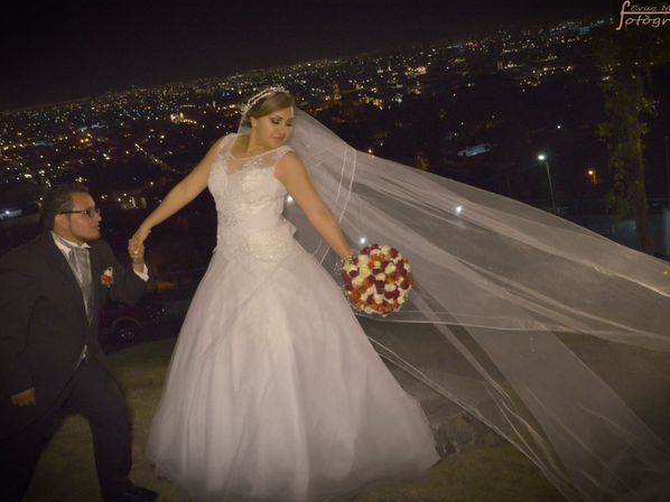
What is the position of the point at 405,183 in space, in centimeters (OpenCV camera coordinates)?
(57, -55, 427)

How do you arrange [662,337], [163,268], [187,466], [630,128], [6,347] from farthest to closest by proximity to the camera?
[163,268] → [630,128] → [662,337] → [187,466] → [6,347]

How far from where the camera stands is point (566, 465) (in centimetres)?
330

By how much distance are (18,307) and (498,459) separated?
329 cm

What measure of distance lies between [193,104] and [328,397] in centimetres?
3025

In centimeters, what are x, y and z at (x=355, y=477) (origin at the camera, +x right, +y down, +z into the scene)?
(13, 145, 336)

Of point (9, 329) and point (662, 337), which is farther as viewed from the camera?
point (662, 337)

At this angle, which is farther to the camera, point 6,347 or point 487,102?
point 487,102

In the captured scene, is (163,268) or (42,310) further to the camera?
(163,268)

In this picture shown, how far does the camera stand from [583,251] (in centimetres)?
421

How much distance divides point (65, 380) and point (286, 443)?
1.38m

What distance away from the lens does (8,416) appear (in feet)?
9.74

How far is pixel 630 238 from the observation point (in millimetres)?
19896

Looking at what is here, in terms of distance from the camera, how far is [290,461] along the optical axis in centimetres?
321

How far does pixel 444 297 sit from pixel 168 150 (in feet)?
114

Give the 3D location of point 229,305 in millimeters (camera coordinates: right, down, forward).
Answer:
(-706, 362, 3492)

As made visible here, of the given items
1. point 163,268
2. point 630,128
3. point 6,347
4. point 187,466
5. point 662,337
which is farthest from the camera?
point 163,268

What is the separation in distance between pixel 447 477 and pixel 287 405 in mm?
1276

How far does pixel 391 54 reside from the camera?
96.4 feet

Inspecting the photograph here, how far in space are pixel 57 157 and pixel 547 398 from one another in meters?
41.0

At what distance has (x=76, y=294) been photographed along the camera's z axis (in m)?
3.23

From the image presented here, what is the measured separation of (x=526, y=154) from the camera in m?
40.5

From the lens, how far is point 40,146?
38.2m
